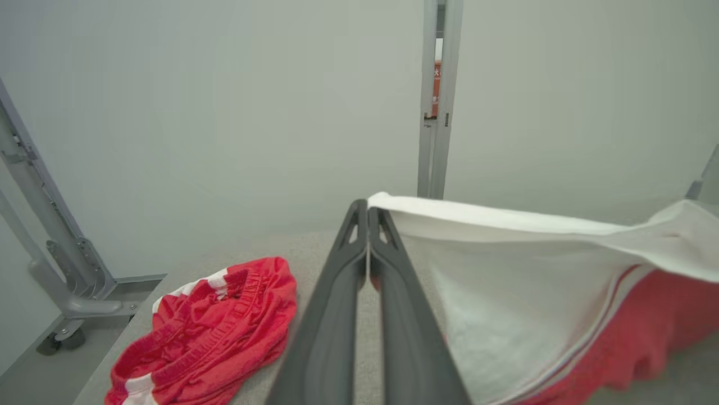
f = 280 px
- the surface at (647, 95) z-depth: 29 inches.
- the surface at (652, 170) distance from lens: 33 inches.
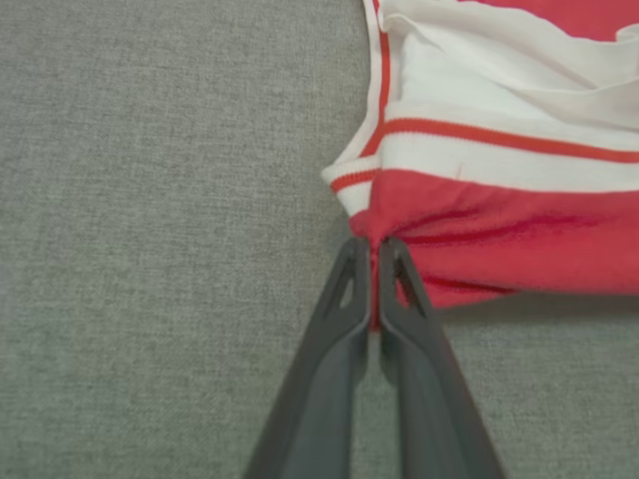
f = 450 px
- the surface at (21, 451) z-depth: 5 inches.
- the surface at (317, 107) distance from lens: 7 inches.
